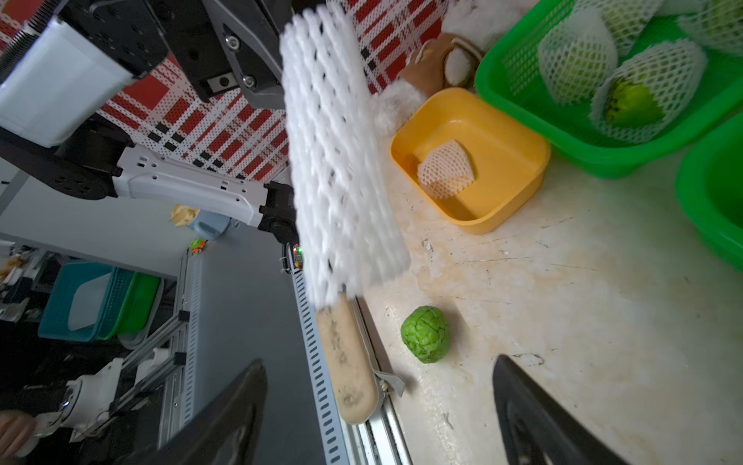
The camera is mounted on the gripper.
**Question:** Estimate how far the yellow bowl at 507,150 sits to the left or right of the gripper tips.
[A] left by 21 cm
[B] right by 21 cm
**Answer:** [B]

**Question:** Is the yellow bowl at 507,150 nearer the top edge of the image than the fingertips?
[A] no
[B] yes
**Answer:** [B]

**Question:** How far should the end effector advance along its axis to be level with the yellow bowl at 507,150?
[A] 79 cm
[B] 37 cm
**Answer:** [B]

